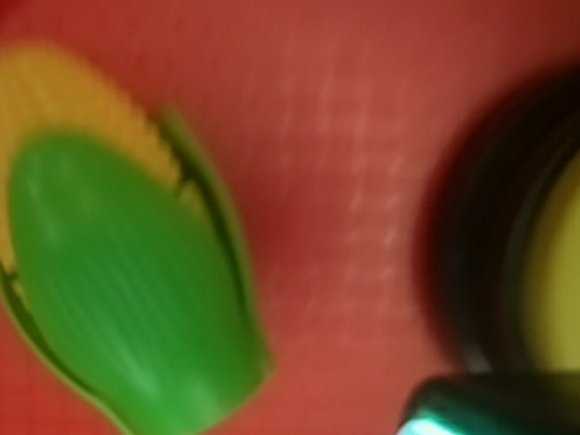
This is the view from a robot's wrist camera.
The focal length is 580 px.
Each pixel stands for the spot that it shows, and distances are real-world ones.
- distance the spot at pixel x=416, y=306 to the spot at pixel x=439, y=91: 0.05 m
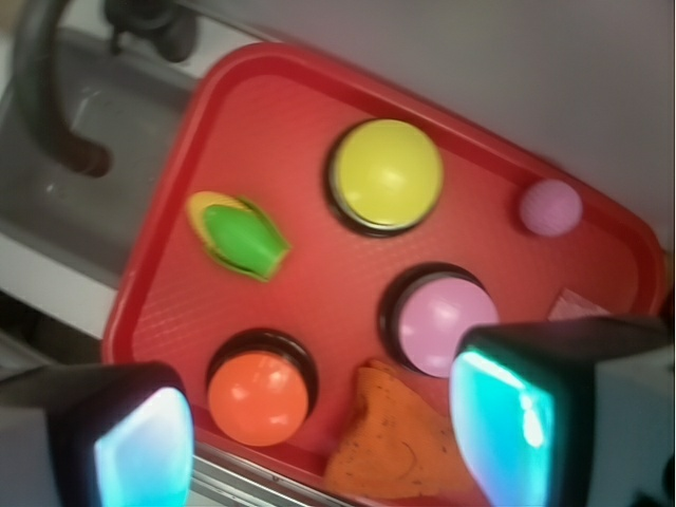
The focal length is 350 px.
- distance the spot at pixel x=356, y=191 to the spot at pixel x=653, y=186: 0.25 m
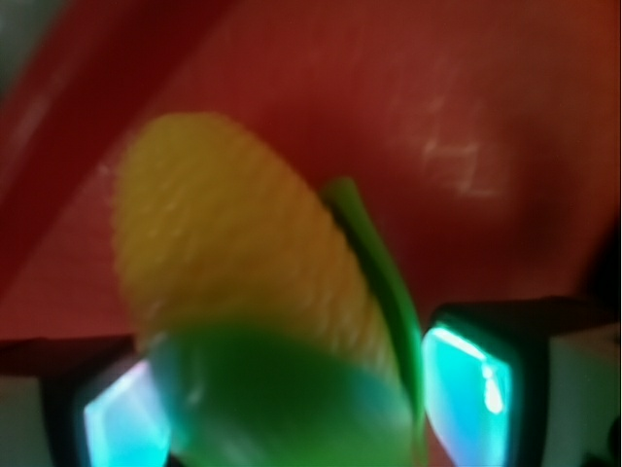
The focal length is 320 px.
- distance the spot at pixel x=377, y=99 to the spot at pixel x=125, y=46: 0.06 m
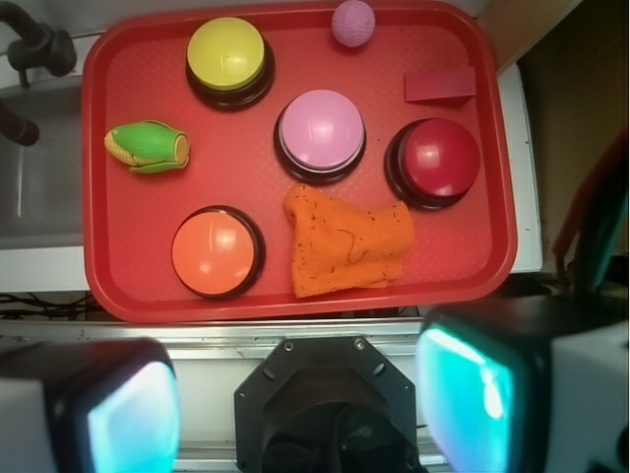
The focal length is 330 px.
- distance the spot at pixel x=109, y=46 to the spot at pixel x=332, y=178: 0.26 m
